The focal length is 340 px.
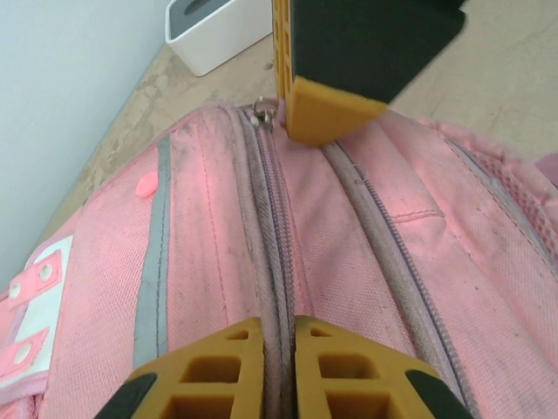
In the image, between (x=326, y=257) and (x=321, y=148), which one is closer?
(x=326, y=257)

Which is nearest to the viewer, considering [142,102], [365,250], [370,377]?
[370,377]

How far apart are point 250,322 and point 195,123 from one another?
0.12m

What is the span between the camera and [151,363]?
0.07 m

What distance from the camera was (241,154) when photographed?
12.4 centimetres

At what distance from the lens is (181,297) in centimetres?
13.0

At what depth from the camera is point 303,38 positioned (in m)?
0.10

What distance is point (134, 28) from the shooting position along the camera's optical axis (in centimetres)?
61.1

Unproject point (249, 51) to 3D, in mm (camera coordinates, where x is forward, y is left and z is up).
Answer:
(443, 34, 204)

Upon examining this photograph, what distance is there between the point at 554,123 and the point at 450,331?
0.20 m

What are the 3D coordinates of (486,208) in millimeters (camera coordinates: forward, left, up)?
(134, -84, 0)

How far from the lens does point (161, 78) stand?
525 millimetres

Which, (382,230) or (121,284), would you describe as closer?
(382,230)

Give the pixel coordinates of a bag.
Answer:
(209, 244)

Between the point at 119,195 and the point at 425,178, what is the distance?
6.41 inches

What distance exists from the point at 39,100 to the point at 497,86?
1.932ft

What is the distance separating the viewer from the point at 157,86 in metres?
0.52

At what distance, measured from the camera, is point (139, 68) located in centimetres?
62.8
